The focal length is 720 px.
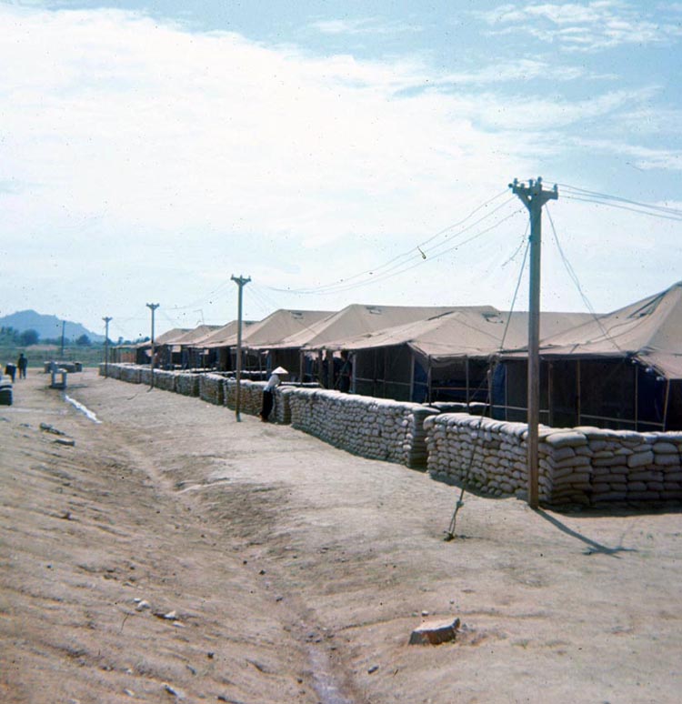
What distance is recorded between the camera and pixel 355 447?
16.3 metres

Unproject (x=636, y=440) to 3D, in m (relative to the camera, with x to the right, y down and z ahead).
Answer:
(4.02, 1.21, 9.79)

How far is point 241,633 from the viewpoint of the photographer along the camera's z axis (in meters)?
5.88

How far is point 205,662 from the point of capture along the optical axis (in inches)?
195

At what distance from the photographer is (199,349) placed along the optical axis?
47375mm

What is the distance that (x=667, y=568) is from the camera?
23.0 feet

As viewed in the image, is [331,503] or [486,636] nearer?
[486,636]

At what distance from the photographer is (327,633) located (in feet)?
20.3

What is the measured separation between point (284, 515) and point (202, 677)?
529 cm

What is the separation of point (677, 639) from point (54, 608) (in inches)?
176

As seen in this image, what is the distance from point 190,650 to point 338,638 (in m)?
1.45

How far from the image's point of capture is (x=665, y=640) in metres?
5.25

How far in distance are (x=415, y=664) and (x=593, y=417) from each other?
10901 millimetres

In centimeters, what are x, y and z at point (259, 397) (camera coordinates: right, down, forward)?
(-280, 155, 2475)

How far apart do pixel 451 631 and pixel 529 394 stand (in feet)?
16.9

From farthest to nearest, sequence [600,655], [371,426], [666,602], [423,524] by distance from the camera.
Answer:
[371,426] > [423,524] > [666,602] > [600,655]

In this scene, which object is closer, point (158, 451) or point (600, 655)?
point (600, 655)

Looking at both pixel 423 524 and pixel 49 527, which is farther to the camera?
pixel 423 524

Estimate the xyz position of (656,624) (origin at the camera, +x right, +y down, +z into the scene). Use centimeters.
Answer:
(245, 211, 557)

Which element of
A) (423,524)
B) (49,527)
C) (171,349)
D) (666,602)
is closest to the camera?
(666,602)

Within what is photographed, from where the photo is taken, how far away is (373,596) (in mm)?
6746

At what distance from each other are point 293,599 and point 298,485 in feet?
15.4

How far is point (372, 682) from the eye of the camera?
203 inches
